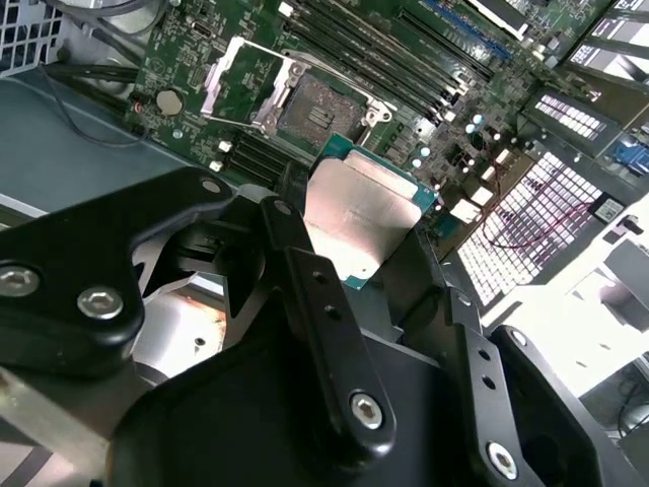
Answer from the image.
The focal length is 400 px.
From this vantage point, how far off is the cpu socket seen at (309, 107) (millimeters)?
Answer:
330
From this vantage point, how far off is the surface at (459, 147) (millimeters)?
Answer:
351
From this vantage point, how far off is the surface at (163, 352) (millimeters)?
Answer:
418
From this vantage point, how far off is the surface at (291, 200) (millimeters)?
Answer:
122
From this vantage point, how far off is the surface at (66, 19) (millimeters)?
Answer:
305
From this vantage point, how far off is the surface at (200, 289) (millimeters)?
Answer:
466
